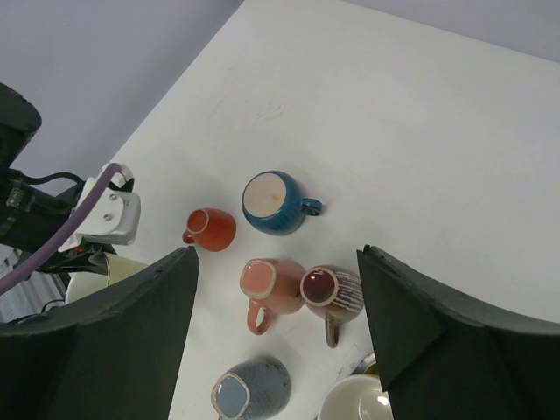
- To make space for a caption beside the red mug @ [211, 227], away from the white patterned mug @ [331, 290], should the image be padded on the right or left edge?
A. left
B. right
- A. left
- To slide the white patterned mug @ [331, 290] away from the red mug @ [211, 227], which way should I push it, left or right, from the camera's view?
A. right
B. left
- A. right
